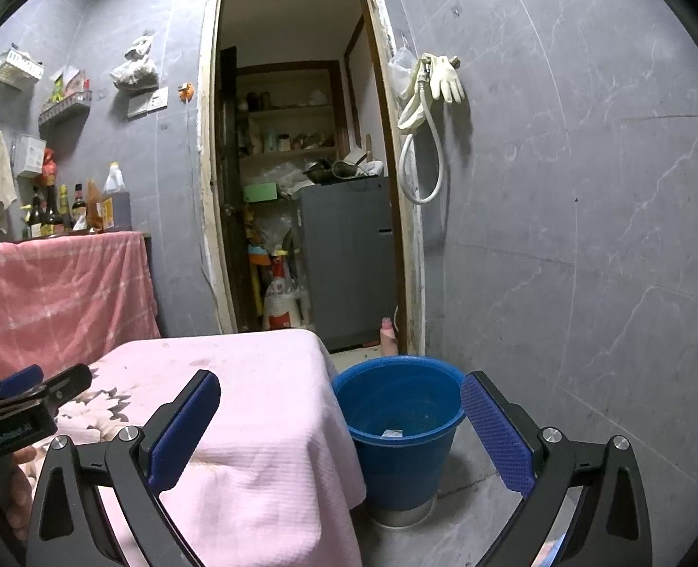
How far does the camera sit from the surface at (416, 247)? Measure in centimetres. It's 105.5 centimetres away.
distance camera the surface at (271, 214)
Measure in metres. That's 2.054 metres.
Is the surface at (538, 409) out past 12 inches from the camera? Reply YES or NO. YES.
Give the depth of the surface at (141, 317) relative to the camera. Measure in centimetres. That's 68.5 centimetres.
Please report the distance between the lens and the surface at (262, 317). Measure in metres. Roughly 1.878 metres.
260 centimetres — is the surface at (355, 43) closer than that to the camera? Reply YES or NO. YES.
